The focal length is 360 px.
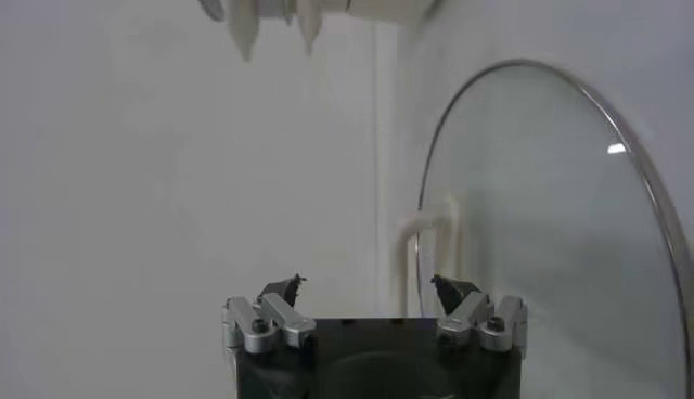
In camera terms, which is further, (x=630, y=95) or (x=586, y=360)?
(x=586, y=360)

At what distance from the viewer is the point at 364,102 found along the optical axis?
632 mm

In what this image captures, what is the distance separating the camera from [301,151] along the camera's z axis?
2.046 ft

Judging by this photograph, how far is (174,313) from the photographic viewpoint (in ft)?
1.967

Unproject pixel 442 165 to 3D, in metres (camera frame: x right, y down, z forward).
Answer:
(0.094, -0.036, 0.356)

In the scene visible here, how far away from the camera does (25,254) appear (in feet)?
1.789

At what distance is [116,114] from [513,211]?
1.961ft

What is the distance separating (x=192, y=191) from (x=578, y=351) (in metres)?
0.566

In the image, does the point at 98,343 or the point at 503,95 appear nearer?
the point at 503,95

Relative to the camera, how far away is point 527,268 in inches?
8.87

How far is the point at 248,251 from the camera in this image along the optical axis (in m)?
0.620

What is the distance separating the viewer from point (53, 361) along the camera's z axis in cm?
56.2

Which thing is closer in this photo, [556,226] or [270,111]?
[556,226]

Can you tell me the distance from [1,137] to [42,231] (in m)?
0.151

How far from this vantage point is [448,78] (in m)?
0.337

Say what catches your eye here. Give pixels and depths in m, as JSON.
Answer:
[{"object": "handle", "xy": [434, 255], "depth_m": 0.377}]

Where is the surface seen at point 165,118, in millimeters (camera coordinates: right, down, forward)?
(-299, -134, 578)

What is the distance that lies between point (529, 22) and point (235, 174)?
0.496m
